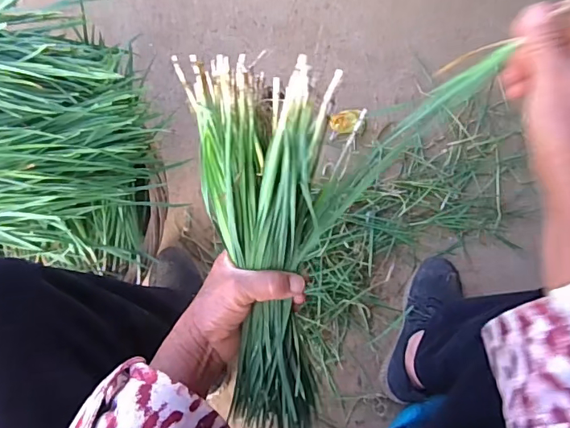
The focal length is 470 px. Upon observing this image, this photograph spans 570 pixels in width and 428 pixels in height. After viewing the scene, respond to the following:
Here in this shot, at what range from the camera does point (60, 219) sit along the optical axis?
61.8 cm

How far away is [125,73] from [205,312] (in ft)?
1.451

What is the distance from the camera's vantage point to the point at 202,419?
1.198 ft

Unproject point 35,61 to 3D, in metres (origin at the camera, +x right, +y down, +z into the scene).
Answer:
(-0.335, -0.205, 0.614)

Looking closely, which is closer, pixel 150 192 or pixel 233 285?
pixel 233 285

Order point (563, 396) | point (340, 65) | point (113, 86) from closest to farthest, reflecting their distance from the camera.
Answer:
point (563, 396) < point (113, 86) < point (340, 65)

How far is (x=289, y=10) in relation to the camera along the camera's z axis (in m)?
0.999

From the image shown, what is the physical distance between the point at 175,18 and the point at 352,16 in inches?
14.68

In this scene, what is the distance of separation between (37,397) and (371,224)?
0.621 m

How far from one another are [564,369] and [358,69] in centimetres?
77.8

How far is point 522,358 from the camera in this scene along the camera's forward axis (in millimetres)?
338

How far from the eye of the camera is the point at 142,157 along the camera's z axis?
66.5 cm

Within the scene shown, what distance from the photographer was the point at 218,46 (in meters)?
0.959

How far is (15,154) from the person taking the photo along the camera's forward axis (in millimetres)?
582

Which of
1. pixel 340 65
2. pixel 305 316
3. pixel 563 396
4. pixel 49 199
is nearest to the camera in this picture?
pixel 563 396

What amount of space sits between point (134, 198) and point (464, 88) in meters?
0.468

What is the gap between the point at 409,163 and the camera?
91.0 cm

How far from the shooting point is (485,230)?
0.881 meters

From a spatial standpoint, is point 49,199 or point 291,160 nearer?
point 291,160

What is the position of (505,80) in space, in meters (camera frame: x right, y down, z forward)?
(0.160, -0.098, 0.348)

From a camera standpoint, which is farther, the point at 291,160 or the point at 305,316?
the point at 305,316

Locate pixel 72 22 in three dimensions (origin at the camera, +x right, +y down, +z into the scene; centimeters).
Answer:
(-30.9, -27.8, 66.5)

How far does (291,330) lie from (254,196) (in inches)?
4.86
